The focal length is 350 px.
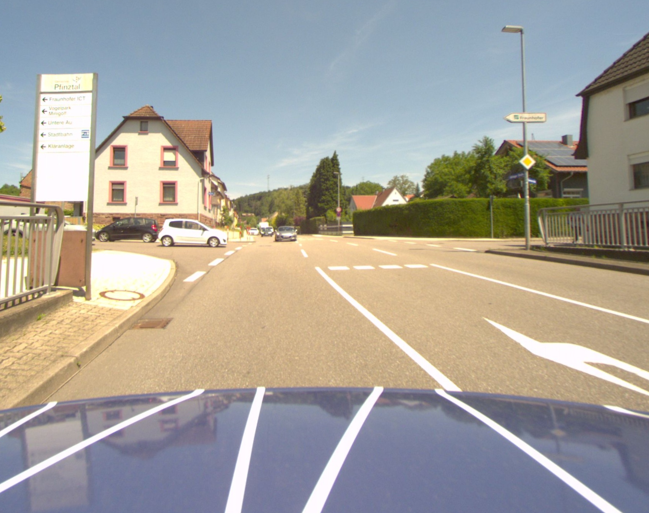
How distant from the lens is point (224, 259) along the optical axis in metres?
13.2

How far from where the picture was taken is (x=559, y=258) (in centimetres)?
1280

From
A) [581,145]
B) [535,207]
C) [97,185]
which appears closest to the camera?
[581,145]

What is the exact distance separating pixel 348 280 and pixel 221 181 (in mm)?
41218

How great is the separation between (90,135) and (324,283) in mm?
6153

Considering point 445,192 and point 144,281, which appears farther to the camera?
point 445,192

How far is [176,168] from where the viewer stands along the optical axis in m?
24.9

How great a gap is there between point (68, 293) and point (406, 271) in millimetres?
8887

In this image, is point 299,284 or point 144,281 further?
point 299,284

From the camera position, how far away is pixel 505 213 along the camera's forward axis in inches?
1116

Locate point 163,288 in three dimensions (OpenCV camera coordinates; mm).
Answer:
(-3565, 726, 7246)

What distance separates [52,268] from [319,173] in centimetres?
6199

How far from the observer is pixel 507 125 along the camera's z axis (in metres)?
13.5

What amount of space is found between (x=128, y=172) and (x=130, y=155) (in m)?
1.30

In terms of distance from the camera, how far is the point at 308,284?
352 inches

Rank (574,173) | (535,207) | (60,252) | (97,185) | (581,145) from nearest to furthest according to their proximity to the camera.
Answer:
(60,252) < (581,145) < (97,185) < (535,207) < (574,173)

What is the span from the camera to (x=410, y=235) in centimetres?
2964

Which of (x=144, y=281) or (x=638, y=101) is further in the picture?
(x=638, y=101)

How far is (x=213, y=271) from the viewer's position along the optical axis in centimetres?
1044

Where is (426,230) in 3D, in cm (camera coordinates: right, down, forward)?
(746, -211, 2869)

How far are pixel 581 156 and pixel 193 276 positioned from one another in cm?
1813

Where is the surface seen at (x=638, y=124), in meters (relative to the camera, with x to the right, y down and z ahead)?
(12.12, -5.36, 15.77)

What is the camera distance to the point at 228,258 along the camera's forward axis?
13.5 metres
